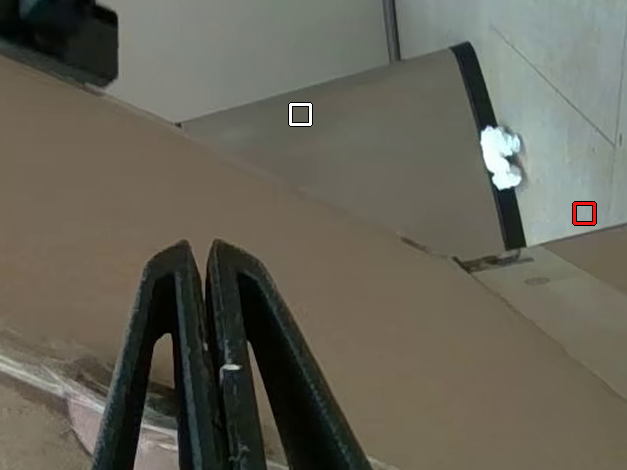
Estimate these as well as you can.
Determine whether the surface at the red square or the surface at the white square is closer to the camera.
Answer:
Going with the surface at the red square.
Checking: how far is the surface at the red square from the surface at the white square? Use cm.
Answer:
I get 27.8 cm.
